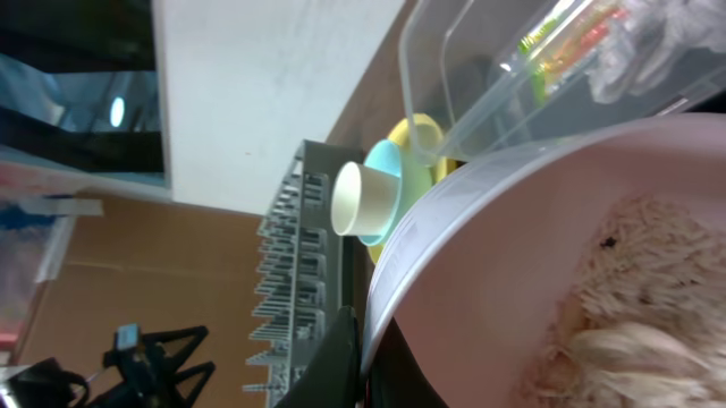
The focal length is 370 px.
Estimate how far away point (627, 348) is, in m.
0.140
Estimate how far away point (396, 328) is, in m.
0.079
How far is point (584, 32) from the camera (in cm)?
21.9
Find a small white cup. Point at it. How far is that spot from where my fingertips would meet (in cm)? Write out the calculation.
Where the fingertips would meet: at (358, 337), depth ≈ 9.5 cm
Small white cup: at (366, 187), depth ≈ 34.7 cm
Forward = object depth - fingertip depth = 34.7 - 9.5 = 25.2 cm
Right of the fingertips ≈ 0.7 cm
Down from the fingertips ≈ -4.9 cm
Total distance = √(forward² + right² + down²) = √(25.2² + 0.7² + (-4.9)²) = 25.7 cm
